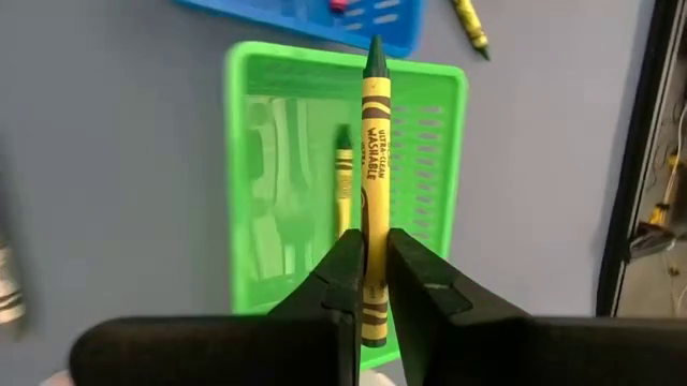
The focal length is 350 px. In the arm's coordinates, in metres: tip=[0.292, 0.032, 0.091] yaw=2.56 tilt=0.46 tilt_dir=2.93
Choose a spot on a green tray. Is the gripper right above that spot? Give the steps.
Green tray: at (419, 140)
Spot straight below the gripper: (286, 193)
Error right in the image ≈ 0.072 m
Error up in the image ≈ 0.029 m
Image right, in the arm's axes = (cos(yaw), sin(yaw)) = (cos(2.56), sin(2.56)) = (-0.836, 0.549)
Image up, in the arm's axes = (-sin(yaw), cos(yaw)) = (-0.549, -0.836)
Move = error right · image right + error up · image up = 0.072 · (-0.836, 0.549) + 0.029 · (-0.549, -0.836) = (-0.076, 0.015) m
Goal = tip + move = (0.292, 0.032) + (-0.076, 0.015) = (0.216, 0.047) m
Distance to move = √((-0.076)² + 0.015²) = 0.077 m
Lined up (within 0.02 m)? 0.077 ≥ 0.02, so no
